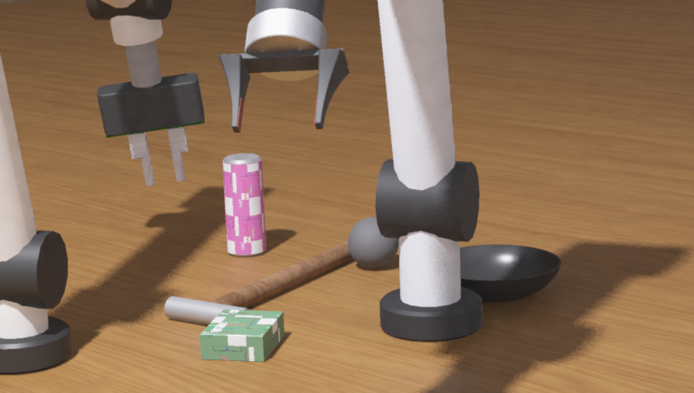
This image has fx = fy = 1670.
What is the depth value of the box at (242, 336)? Its depth is about 6.0 feet.
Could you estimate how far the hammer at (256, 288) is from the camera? It's about 6.7 feet away.
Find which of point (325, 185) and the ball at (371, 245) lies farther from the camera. Point (325, 185), I'd say.
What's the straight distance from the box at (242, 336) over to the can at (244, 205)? 1.4 feet or so.
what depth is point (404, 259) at That's 6.2 feet.
